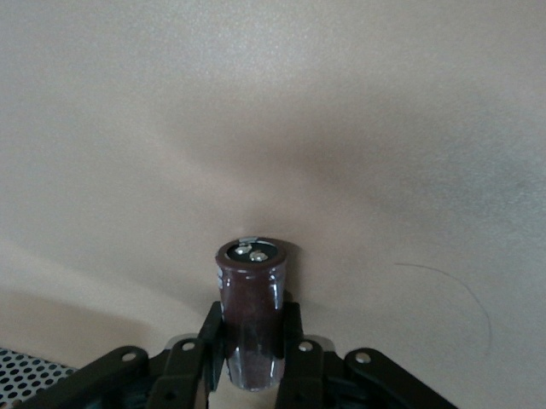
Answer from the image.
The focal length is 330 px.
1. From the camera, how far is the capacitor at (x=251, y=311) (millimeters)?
The depth is 132mm.
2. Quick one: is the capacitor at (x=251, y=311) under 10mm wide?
nope
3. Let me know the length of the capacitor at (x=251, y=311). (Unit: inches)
I'd say 2.6in.
